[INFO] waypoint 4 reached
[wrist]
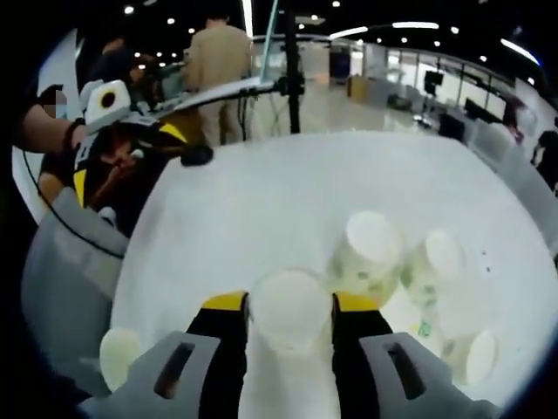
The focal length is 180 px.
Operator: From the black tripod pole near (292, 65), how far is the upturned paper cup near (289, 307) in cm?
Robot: Approximately 62.1 cm
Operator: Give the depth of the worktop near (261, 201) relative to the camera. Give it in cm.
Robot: Approximately 29.9 cm
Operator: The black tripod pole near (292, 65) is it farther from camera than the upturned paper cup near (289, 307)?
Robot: Yes
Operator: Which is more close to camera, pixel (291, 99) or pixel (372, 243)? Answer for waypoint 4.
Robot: Pixel (372, 243)
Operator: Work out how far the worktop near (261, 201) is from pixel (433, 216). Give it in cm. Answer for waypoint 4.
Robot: Approximately 30.9 cm
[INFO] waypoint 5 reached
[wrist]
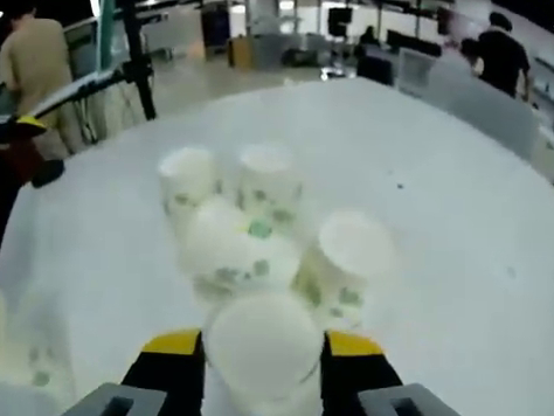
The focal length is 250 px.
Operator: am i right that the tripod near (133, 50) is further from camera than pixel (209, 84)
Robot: No
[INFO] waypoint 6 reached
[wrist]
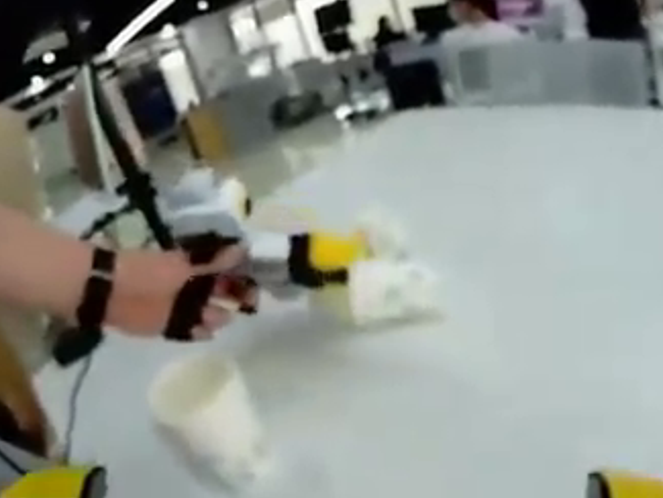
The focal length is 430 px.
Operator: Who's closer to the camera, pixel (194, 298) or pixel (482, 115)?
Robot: Pixel (194, 298)
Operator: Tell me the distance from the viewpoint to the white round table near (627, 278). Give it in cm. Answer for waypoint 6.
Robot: Approximately 36.7 cm
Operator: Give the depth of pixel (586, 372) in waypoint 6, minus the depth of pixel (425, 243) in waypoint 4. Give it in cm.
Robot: 16.4 cm
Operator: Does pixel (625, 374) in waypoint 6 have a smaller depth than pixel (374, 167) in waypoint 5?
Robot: Yes
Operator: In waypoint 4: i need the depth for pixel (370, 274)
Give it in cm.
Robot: Approximately 13.6 cm
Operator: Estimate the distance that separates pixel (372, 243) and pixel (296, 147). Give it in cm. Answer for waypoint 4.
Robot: Approximately 35.4 cm
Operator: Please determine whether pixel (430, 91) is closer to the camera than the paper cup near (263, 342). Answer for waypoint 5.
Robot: No
